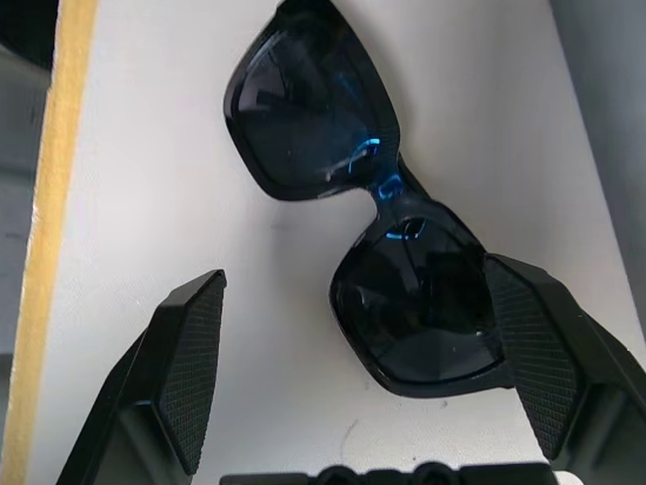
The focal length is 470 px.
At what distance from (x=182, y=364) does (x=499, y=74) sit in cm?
15.3

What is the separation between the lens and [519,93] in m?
0.174

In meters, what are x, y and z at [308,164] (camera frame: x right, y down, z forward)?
(-0.005, -0.027, 0.159)

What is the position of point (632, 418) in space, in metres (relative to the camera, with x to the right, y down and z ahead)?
(0.049, 0.028, 0.072)

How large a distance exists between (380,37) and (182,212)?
3.91 inches

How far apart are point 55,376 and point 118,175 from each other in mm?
76

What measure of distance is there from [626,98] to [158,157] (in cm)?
16.4

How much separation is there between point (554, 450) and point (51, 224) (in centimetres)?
17.4

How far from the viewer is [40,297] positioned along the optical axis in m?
0.167

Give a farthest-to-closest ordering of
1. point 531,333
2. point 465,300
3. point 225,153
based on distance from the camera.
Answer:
point 225,153
point 465,300
point 531,333

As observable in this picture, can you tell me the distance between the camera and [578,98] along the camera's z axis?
173mm

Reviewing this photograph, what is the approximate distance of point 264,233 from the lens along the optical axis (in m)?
0.169

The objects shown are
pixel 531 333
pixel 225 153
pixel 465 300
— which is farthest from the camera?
pixel 225 153

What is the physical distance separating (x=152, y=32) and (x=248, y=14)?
0.038m

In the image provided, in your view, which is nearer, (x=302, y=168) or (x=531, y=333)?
(x=531, y=333)

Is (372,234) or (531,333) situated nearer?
(531,333)

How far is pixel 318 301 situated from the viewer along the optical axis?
0.543 feet

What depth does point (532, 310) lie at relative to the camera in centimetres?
9.9

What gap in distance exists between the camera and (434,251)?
150 mm

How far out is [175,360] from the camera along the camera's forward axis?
0.089 m

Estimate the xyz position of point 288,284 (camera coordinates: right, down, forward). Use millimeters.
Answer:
(-12, 15, 166)

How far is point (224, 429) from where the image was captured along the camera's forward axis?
160mm

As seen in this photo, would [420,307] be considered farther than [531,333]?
Yes
